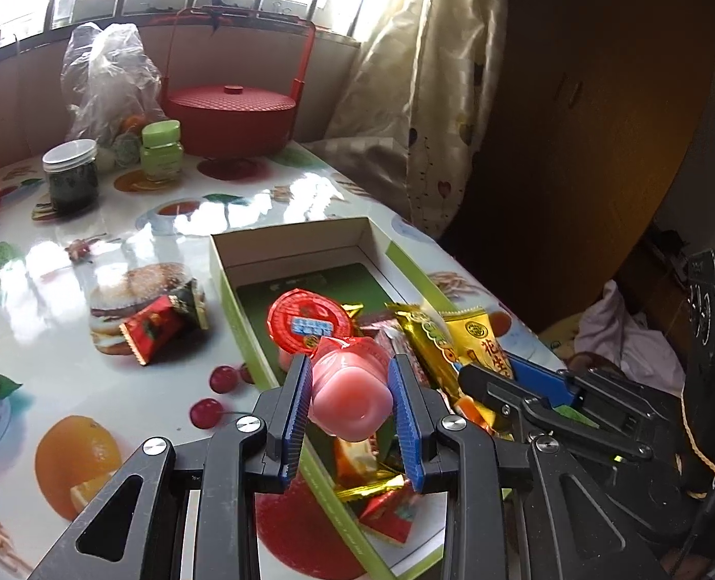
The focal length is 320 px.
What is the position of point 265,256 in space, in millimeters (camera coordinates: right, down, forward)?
(-74, -27, 245)

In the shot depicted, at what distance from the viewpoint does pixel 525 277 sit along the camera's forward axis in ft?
2.969

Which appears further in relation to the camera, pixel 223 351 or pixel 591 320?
pixel 591 320

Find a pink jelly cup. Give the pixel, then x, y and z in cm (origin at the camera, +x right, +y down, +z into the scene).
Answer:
(349,391), at (-0.3, 3.5, 10.4)

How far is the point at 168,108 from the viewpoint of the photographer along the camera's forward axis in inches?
13.20

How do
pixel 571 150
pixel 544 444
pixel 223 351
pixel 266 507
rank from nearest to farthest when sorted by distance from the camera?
pixel 544 444, pixel 266 507, pixel 223 351, pixel 571 150

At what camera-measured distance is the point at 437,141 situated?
0.644 metres

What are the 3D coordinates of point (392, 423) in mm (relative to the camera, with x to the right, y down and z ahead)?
(22, 83, 183)

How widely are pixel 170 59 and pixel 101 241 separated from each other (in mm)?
401

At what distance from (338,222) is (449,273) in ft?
0.431

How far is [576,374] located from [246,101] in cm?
49.0

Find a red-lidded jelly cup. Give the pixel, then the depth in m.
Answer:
(309, 325), 0.170 m

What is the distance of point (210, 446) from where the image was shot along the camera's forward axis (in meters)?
0.067

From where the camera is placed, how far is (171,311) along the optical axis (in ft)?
0.564

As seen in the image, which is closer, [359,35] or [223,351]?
[223,351]

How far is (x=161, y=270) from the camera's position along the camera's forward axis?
0.710ft

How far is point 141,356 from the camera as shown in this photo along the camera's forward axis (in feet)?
0.528

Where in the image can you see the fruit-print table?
(67, 365)

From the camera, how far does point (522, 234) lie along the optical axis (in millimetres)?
862

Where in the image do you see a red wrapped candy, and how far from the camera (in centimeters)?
(154, 325), 16.7 centimeters

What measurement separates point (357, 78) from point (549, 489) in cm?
81.5

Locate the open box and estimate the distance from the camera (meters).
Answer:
[293,240], 0.254 meters
